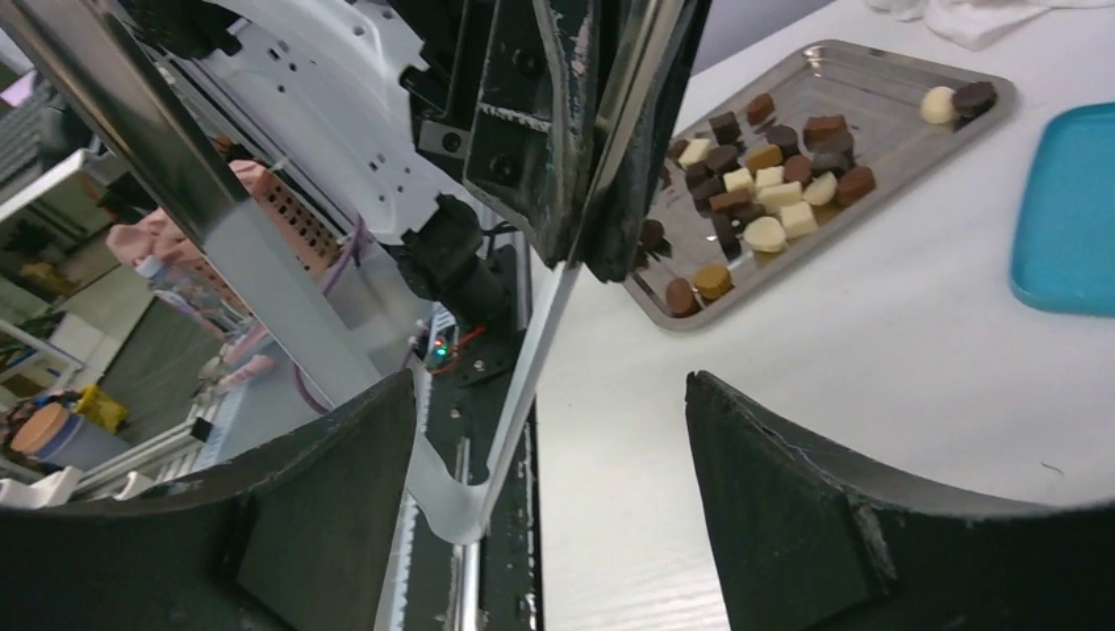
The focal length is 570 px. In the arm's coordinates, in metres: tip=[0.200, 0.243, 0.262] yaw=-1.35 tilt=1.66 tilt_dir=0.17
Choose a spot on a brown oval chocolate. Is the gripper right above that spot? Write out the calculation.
Brown oval chocolate: at (857, 183)
Spot straight below the gripper: below the image
Error right in the image ≈ 0.159 m
Error up in the image ≈ 0.313 m
Image right, in the arm's axes = (cos(yaw), sin(yaw)) = (cos(-1.35), sin(-1.35)) = (0.219, -0.976)
Image up, in the arm's axes = (-sin(yaw), cos(yaw)) = (0.976, 0.219)
Move = error right × image right + error up × image up = 0.159 × (0.219, -0.976) + 0.313 × (0.976, 0.219) = (0.340, -0.087) m
Goal = tip + move = (0.200, 0.243) + (0.340, -0.087) = (0.540, 0.156) m
Distance to move = √(0.340² + (-0.087)²) = 0.351 m
Lined up (within 0.02 m)? 0.351 ≥ 0.02, so no
